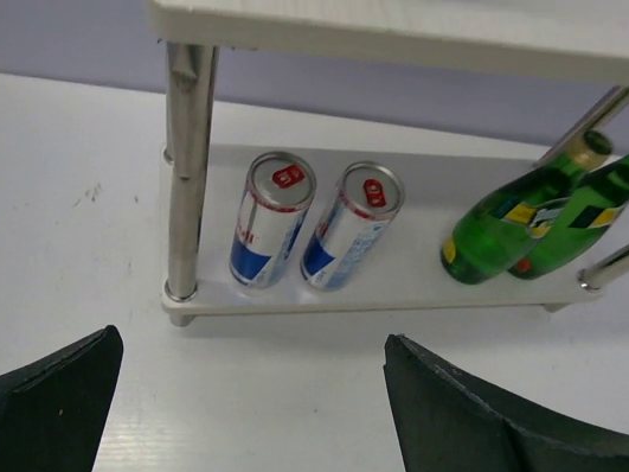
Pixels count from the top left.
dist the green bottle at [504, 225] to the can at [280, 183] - 215mm
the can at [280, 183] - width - 49mm
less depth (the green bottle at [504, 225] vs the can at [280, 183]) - the can
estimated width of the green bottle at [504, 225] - 51mm
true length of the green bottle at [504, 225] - 182mm
